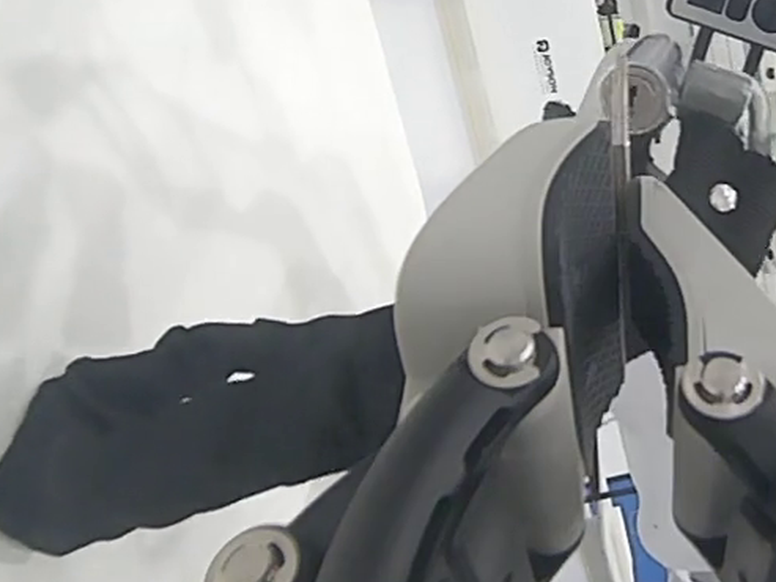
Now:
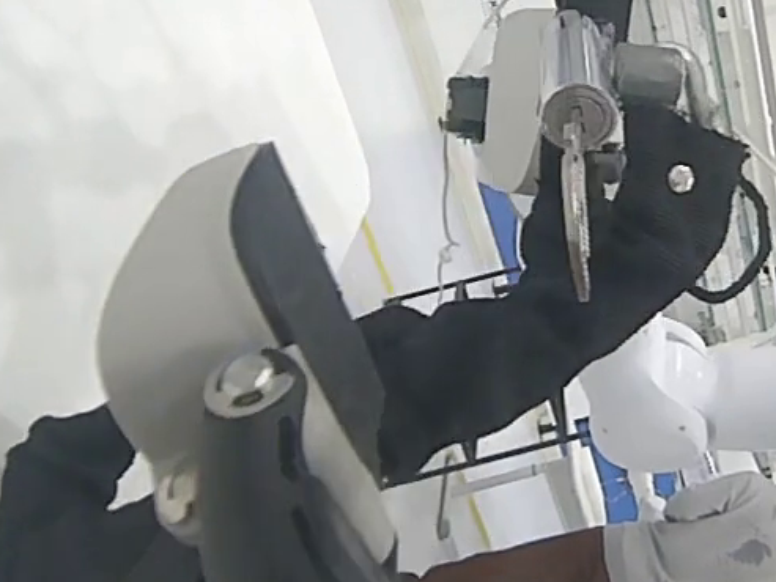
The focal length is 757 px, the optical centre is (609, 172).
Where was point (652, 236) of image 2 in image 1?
moved
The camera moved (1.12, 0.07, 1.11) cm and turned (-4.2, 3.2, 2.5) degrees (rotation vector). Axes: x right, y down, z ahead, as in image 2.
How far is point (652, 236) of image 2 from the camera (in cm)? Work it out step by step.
In image 1: it moved, so can't triangulate
Depth ≈ 20.1 cm
